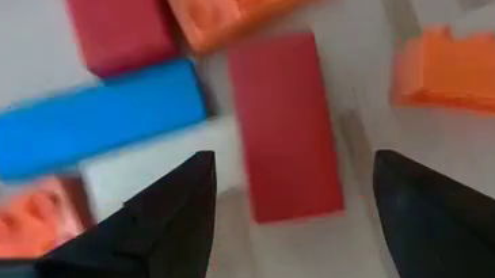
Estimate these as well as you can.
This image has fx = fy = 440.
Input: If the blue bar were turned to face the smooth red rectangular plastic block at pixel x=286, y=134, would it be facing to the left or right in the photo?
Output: right
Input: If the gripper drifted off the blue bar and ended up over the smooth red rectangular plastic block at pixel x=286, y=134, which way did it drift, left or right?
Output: right
